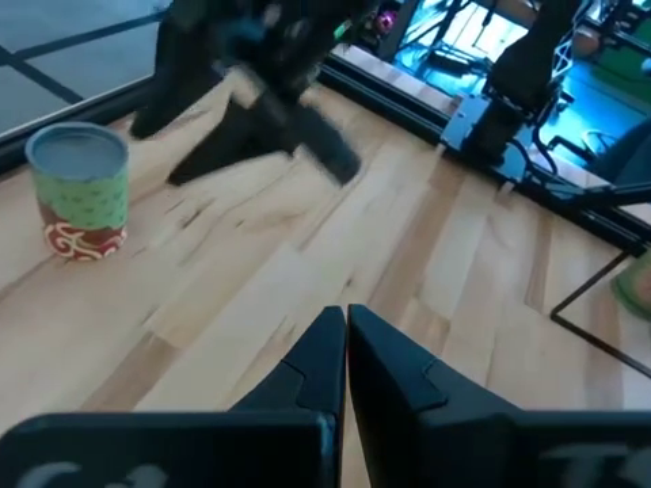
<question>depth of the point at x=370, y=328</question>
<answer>roughly 0.091 meters</answer>
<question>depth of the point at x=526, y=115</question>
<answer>roughly 0.592 meters</answer>
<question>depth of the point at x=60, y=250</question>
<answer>roughly 0.329 meters</answer>
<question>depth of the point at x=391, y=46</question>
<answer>roughly 2.462 meters</answer>
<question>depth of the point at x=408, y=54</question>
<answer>roughly 2.818 meters</answer>
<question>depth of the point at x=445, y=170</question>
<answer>roughly 0.613 meters</answer>
